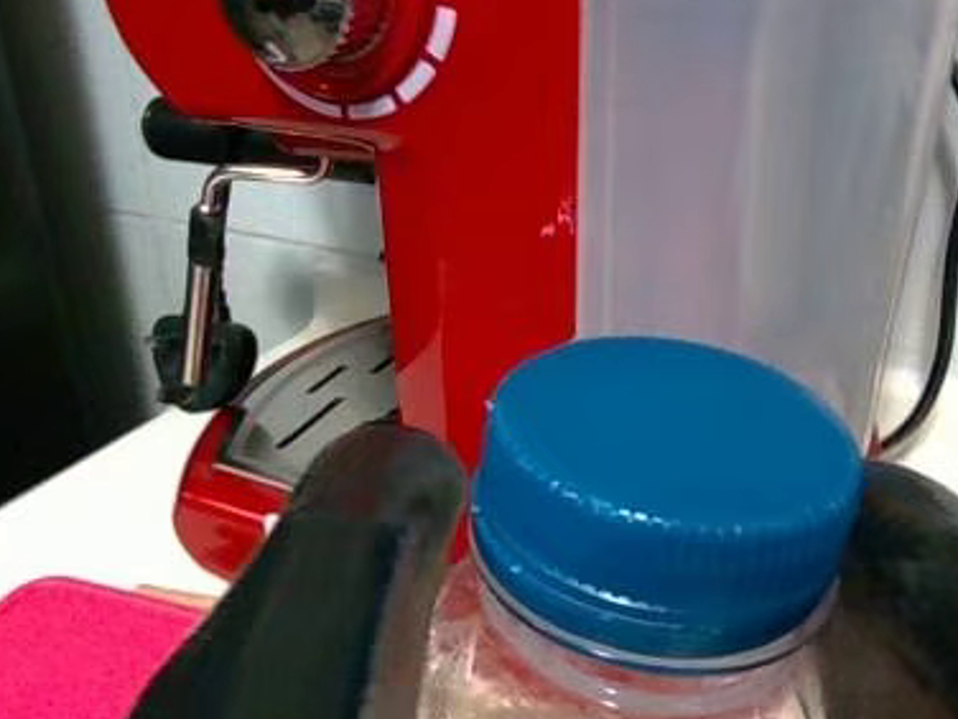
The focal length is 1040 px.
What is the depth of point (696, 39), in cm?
23.7
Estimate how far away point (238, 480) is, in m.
0.40
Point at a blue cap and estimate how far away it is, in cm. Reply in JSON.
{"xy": [666, 501], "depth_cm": 7.7}
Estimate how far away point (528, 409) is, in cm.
8.8
